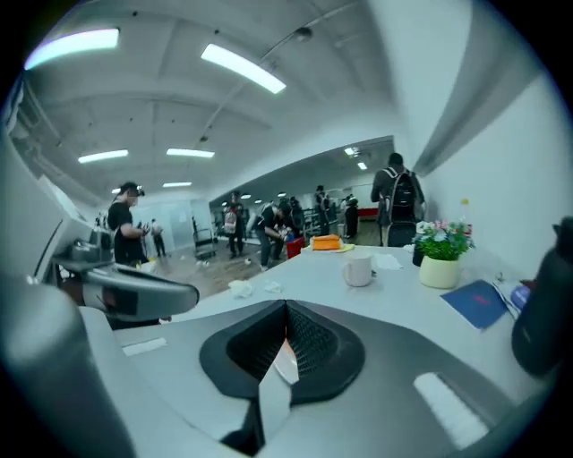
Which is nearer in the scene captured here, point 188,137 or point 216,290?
point 216,290

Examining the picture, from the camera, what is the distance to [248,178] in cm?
376.2

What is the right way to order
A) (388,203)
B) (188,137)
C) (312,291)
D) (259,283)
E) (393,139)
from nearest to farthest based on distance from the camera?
(312,291) → (259,283) → (388,203) → (393,139) → (188,137)

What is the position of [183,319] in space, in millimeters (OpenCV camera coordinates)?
(-280, 246, 276)

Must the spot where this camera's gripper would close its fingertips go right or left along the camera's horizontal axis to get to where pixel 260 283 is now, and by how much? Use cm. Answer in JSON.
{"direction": "left", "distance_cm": 8.5}

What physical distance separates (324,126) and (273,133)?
4.511 feet

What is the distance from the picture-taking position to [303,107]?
2.397 m

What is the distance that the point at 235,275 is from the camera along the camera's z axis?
7.169ft

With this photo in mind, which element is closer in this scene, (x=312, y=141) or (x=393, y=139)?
(x=393, y=139)

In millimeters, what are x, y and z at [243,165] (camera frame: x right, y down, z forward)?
(-1295, -1949, 3781)

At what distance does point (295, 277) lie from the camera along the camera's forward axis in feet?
1.549

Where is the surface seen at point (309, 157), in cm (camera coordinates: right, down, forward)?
(47.9, -152.6, 263.7)

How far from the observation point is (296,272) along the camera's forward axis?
518 mm

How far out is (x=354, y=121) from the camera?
186.6 centimetres

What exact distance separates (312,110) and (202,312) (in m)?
3.495

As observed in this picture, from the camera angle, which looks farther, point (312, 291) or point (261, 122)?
point (261, 122)

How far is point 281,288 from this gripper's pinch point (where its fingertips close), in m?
0.327

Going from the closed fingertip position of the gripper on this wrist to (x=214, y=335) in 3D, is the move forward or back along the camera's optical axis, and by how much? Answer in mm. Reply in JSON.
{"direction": "back", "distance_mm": 51}

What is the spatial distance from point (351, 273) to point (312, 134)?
298.4cm

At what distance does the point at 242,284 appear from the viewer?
0.422 metres

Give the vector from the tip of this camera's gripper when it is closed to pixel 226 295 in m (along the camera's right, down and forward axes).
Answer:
(-0.190, 0.161, 0.288)

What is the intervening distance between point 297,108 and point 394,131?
2.124m

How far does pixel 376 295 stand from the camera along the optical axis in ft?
0.963

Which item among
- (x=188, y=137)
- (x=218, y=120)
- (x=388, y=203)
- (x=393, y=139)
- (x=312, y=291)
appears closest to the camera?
(x=312, y=291)

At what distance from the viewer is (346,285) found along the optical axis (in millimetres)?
370

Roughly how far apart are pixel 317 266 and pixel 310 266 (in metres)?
0.031

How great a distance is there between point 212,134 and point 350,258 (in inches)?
163.35
